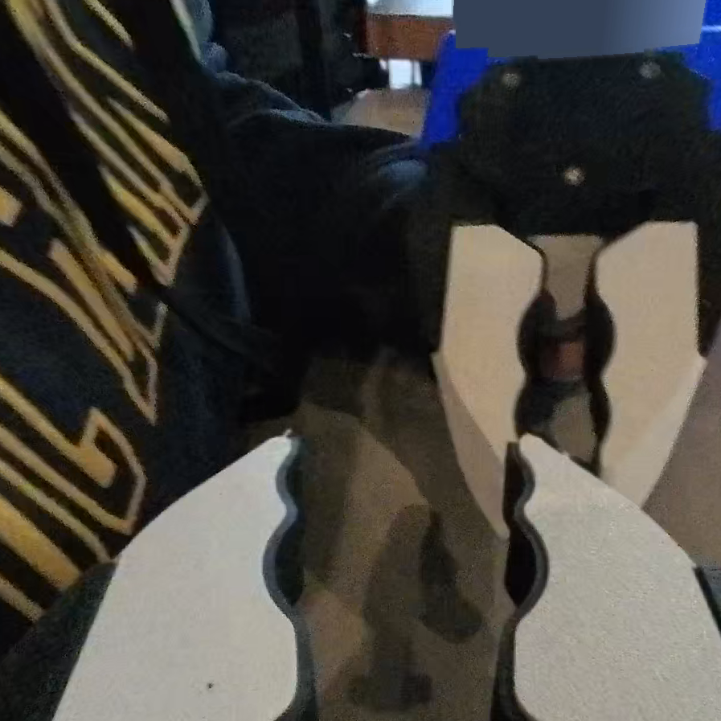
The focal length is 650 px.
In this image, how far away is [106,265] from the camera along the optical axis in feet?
0.553

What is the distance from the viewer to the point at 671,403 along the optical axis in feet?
0.521

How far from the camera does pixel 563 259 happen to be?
0.687ft

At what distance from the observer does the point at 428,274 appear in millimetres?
194

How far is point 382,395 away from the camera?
0.926 ft

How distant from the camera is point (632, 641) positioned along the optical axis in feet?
0.231

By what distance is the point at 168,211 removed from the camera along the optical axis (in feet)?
0.662
